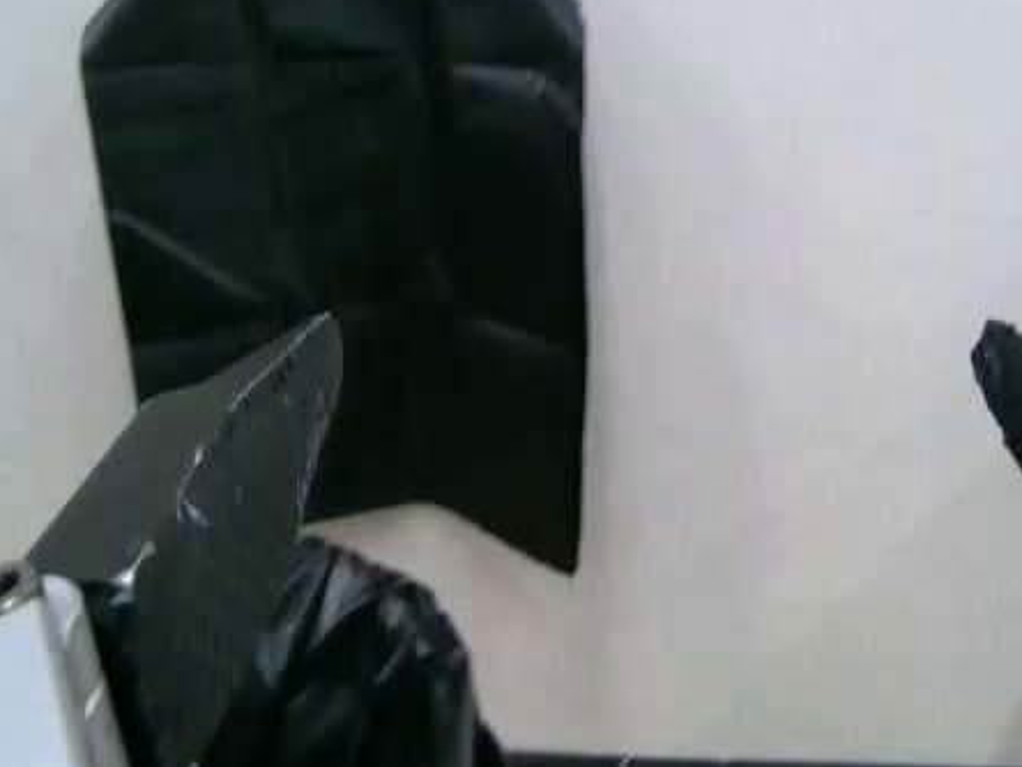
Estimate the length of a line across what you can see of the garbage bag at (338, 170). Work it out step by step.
Actual size ≈ 27.1 cm
Opposite edges: (100, 172), (579, 168)
Apparent size = √((579 − 100)² + (172 − 168)²) = 479 px
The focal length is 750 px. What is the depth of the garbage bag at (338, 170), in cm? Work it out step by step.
Distance from the camera = focal length × actual size ÷ apparent size = 750 × 27.1 ÷ 479 = 42.4 cm
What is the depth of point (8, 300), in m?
0.51
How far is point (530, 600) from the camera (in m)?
0.55
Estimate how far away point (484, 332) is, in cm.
46.3
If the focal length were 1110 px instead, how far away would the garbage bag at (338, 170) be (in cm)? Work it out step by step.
Distance from the camera = focal length × actual size ÷ apparent size = 1110 × 27.1 ÷ 479 = 62.8 cm
